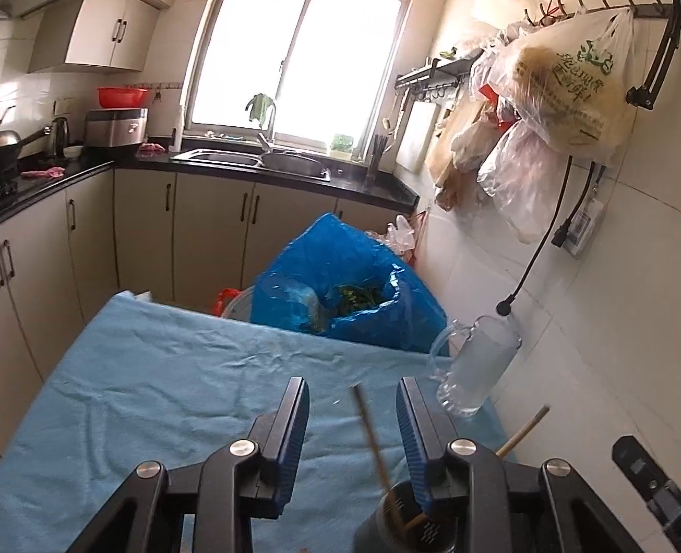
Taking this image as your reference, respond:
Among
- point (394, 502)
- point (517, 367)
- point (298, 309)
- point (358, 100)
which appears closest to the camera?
point (394, 502)

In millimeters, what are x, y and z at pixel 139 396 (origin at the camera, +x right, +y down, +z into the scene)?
(-266, 150, 339)

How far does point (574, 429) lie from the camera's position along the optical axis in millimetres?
396

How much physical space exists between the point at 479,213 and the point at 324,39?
4.945ft

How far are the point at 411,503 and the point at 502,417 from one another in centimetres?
47.3

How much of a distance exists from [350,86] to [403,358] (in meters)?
1.73

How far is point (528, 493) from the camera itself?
0.05 m

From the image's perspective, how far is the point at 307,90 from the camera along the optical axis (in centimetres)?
169.8

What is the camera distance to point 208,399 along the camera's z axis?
375mm

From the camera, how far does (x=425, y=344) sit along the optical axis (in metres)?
0.71

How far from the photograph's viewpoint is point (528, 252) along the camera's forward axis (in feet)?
2.08

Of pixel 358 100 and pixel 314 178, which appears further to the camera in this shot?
pixel 358 100

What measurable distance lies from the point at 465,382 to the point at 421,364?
119 millimetres

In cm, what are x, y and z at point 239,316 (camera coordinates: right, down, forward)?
(-27.7, 10.7, 84.2)

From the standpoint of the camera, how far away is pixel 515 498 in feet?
0.18

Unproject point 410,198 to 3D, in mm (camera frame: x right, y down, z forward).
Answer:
(325, -371, 1459)

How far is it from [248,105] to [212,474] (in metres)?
1.74

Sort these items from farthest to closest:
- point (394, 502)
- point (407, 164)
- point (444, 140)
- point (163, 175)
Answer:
1. point (407, 164)
2. point (163, 175)
3. point (444, 140)
4. point (394, 502)

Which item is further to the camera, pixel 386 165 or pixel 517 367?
pixel 386 165

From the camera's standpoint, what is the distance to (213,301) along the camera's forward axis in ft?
5.12

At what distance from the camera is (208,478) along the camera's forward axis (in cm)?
6.2

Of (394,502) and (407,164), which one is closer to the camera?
(394,502)

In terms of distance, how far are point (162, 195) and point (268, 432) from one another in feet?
4.96
